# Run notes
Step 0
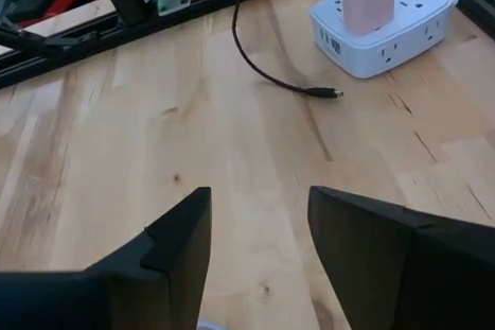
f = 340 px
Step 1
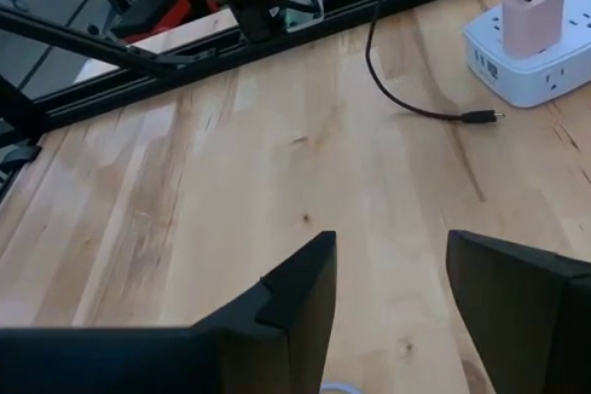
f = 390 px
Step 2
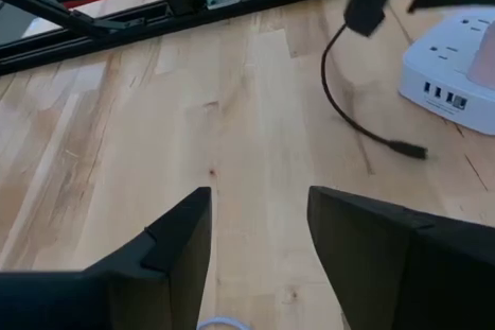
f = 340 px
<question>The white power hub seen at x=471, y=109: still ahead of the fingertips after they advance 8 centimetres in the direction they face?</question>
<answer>Yes.</answer>
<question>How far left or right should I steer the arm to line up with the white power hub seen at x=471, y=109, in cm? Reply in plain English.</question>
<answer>The lateral offset of the white power hub seen at x=471, y=109 from the gripper fingertips is 18.5 centimetres right.</answer>
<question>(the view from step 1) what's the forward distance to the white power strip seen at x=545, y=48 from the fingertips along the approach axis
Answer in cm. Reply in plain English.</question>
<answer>Only counting the approach direction, the white power strip seen at x=545, y=48 is forward of the fingertip plane by 23.2 centimetres.</answer>
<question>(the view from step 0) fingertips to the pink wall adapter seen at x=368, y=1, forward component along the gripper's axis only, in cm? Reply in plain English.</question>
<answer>Along the tool axis, the pink wall adapter seen at x=368, y=1 sits beyond the tool tip by 22.0 centimetres.</answer>
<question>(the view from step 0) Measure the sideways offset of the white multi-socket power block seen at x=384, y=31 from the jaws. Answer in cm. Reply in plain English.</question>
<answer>Compared with the fingertips, the white multi-socket power block seen at x=384, y=31 sits off to the side by 13.2 centimetres right.</answer>
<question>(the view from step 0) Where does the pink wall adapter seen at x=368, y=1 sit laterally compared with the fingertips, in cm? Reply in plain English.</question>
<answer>Laterally, the pink wall adapter seen at x=368, y=1 lies away from the gripper tips by 11.1 centimetres right.</answer>
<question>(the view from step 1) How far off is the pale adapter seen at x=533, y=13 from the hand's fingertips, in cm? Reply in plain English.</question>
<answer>The pale adapter seen at x=533, y=13 is located 25.8 centimetres from the end effector's fingertips.</answer>
